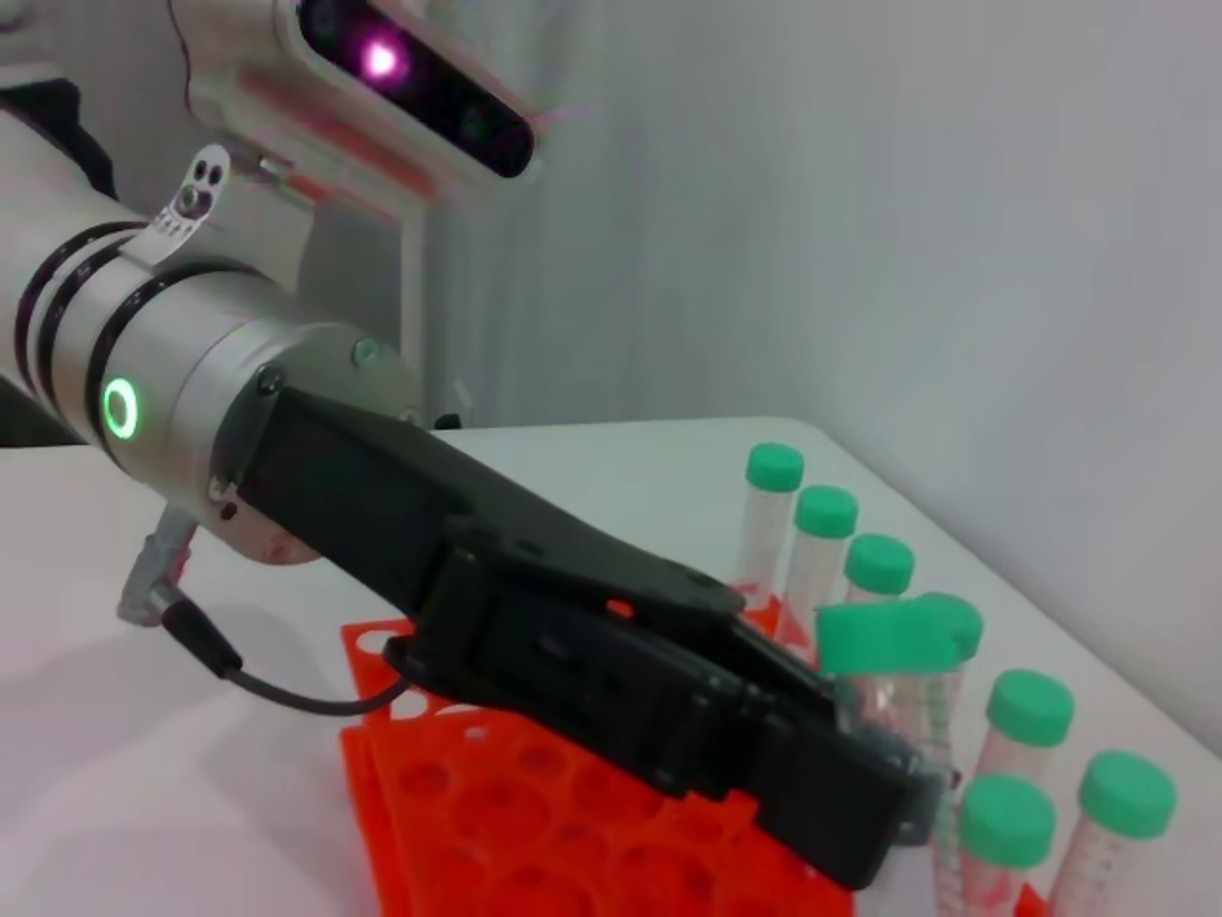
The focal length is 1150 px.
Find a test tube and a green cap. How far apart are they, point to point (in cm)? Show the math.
Test tube: at (1028, 702), depth ≈ 31.3 cm
Green cap: at (1127, 793), depth ≈ 28.6 cm
Gap across the image ≈ 2.2 cm
Depth gap = 31.3 - 28.6 = 2.7 cm
Straight-line distance = √(gap across the image² + depth gap²) = √(2.2² + 2.7²) = 3.5 cm
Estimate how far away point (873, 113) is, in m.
0.71
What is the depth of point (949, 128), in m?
0.65
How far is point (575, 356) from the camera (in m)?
1.18
